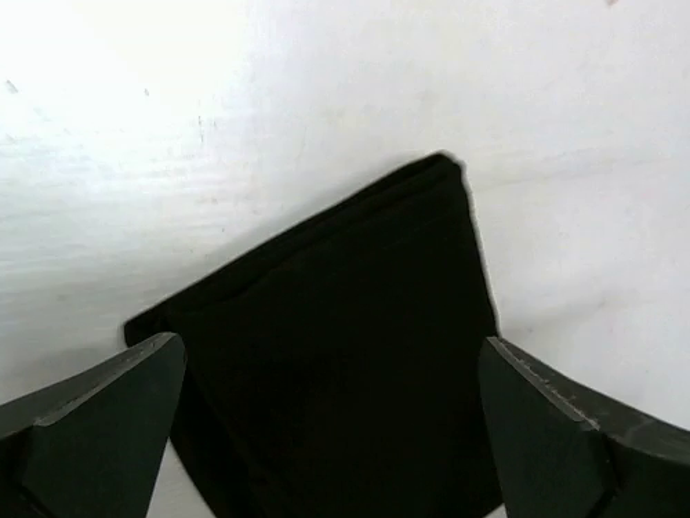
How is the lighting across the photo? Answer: It is uneven, with the upper left very bright and the item in the middle too dark to show much detail.
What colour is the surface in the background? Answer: White or pale grey
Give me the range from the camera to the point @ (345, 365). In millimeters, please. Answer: about 244 mm
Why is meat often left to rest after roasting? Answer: Resting lets the juices settle back through the meat, so less runs out when it is carved.
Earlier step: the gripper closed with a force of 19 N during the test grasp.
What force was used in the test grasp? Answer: 19 N
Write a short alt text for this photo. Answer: Folded fabric between gripper fingers
